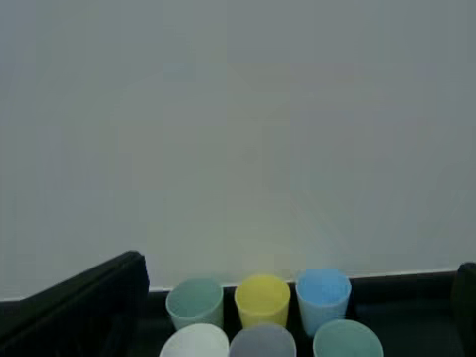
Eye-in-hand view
The yellow cup near (262, 293) is roughly 7.0 centimetres across.
Measured from the camera, the yellow cup near (262, 293) is 44.4 centimetres away.
